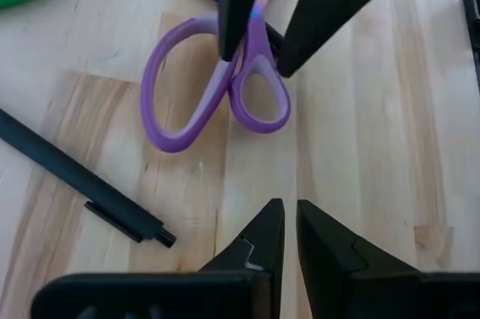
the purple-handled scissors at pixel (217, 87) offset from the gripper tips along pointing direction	5 centimeters.
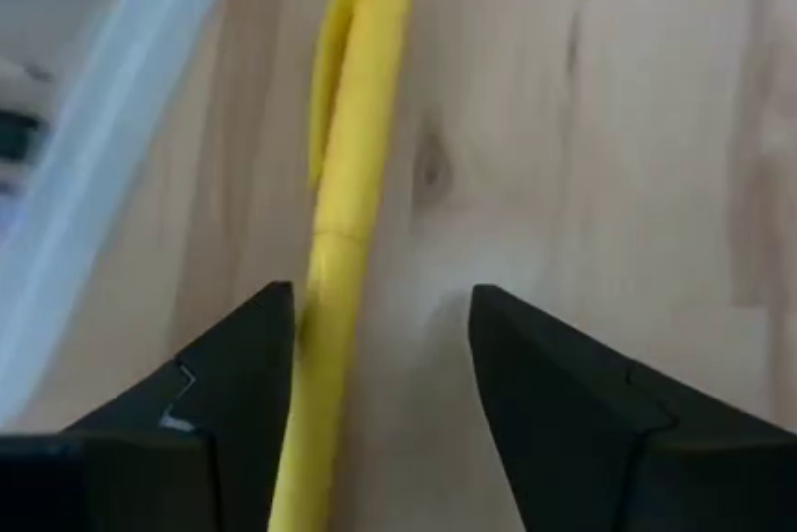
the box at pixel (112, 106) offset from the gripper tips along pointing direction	2 centimeters.
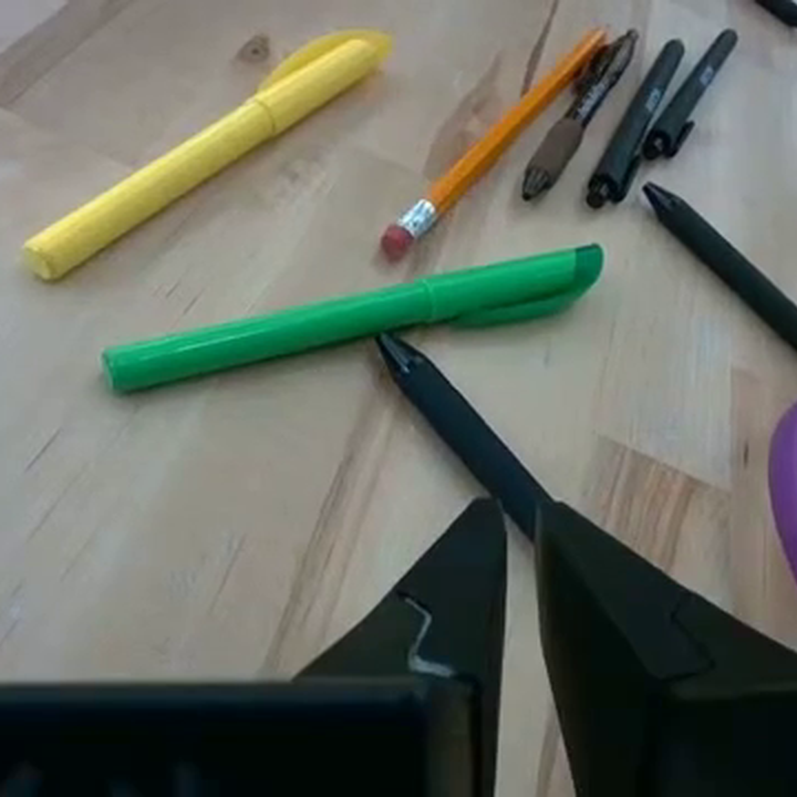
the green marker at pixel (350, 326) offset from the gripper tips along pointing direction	7 centimeters.
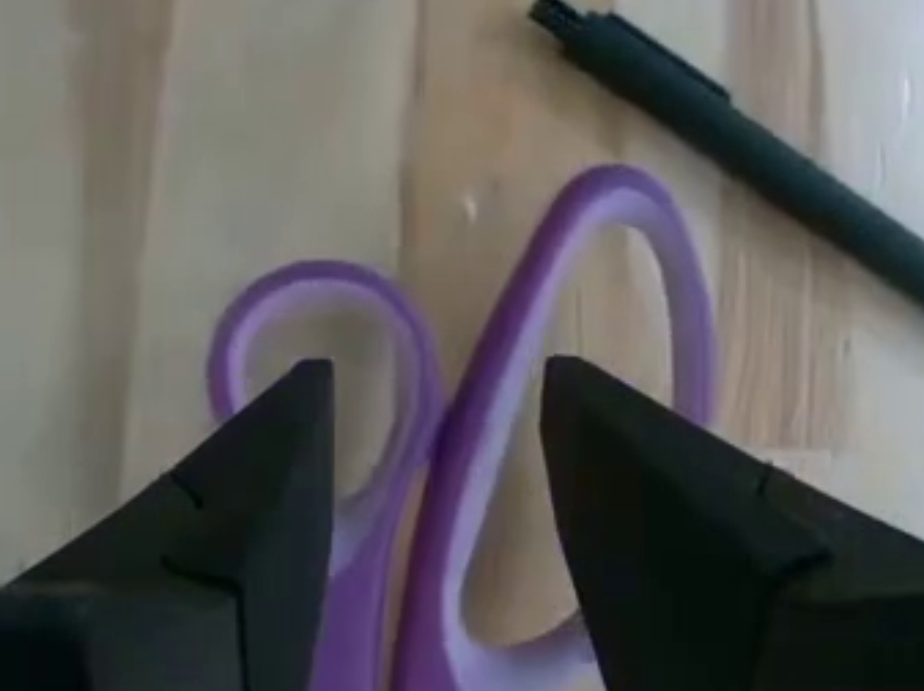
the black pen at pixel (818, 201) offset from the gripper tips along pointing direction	7 centimeters.
